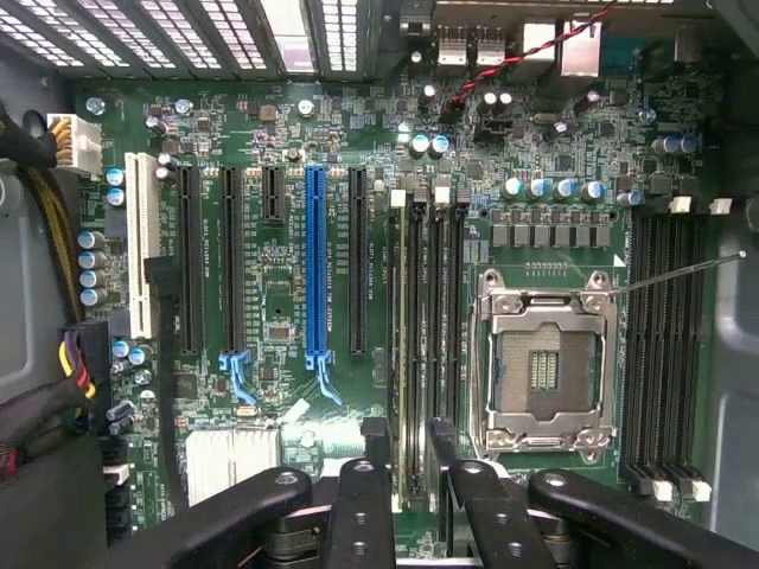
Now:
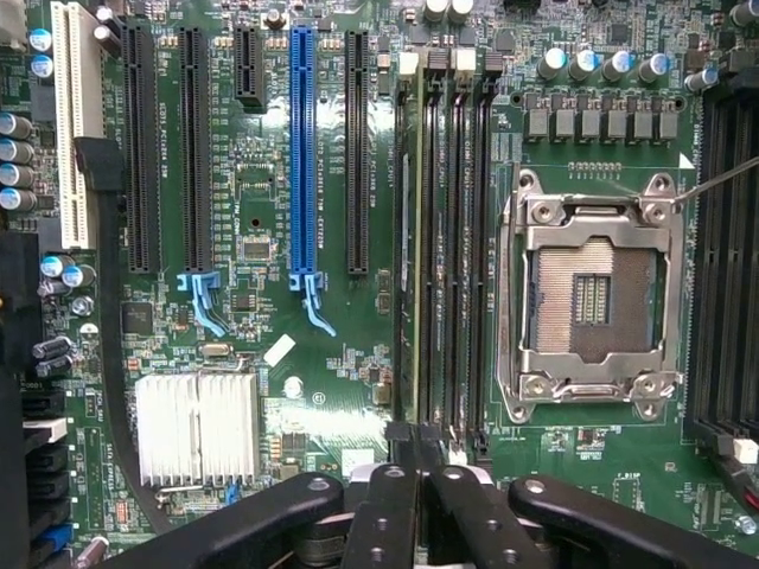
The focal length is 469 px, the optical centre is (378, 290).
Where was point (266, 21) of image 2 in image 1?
[286, 157]
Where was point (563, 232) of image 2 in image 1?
[520, 320]
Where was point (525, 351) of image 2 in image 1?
[491, 412]
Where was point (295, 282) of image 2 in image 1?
[310, 363]
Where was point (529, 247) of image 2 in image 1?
[493, 331]
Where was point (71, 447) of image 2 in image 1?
[132, 487]
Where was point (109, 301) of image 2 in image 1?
[167, 378]
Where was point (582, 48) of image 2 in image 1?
[536, 174]
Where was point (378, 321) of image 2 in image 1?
[375, 389]
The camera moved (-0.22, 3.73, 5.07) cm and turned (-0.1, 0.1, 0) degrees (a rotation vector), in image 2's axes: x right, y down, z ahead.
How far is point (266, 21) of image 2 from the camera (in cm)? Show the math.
In image 1: (286, 157)
Lens distortion: small
Without the rotation = (286, 157) rotated by (0.1, -0.1, 0) degrees = (285, 156)
Disparity in y = 156 - 21 = 135 px
Pixels from centre = 156 - 290 = -134 px
Depth = (focal length * move down - pixels from centre * move ahead) / disparity = (469 * 3.73 - (-134) * 5.07) / 135 = (1749.37 - (-679.38)) / 135 = 2428.75 / 135 = 18.0 cm
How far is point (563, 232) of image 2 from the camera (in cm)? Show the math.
In image 1: (520, 320)
Lens distortion: small
Without the rotation = (520, 320) rotated by (0.1, -0.1, 0) degrees = (519, 319)
Disparity in y = 319 - 232 = 87 px
Pixels from centre = 319 - 290 = 29 px
Depth = (focal length * move down - pixels from centre * move ahead) / disparity = (469 * 3.73 - 29 * 5.07) / 87 = (1749.37 - 147.03) / 87 = 1602.34 / 87 = 18.4 cm
